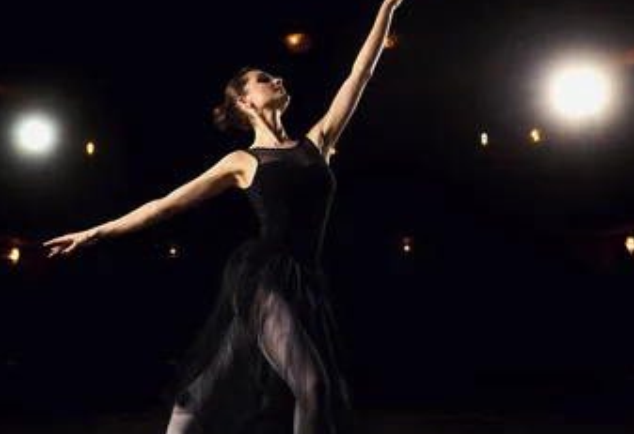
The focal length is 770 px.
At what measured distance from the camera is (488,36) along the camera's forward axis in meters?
11.7

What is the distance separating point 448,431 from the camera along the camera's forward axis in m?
6.29

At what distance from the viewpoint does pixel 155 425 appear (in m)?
6.50

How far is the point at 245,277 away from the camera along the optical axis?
2939mm

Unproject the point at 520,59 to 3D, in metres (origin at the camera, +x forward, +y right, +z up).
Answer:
(12.18, 3.10, 2.42)

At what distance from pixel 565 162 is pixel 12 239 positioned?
12.9 meters

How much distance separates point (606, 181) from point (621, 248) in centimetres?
149

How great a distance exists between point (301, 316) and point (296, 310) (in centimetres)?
3

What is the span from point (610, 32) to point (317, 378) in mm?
10541

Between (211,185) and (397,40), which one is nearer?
(211,185)

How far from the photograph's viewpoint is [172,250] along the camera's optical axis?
2767 centimetres

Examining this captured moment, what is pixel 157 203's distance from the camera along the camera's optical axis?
2839 millimetres

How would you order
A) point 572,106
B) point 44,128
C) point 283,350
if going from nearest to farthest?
point 283,350, point 572,106, point 44,128

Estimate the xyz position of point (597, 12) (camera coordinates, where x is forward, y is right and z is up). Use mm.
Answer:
(10851, 3780, 2774)

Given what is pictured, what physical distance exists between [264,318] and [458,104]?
14.4m

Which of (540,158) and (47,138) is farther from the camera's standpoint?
(540,158)

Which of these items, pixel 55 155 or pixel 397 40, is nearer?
pixel 397 40

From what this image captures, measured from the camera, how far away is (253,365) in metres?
3.12

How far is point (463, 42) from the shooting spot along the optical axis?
12.3 metres

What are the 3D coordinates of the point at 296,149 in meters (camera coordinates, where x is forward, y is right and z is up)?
(2.99, -0.08, 0.26)

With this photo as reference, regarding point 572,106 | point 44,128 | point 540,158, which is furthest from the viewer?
point 540,158

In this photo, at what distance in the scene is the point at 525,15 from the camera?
1030 cm

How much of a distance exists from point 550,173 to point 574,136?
5.63 meters
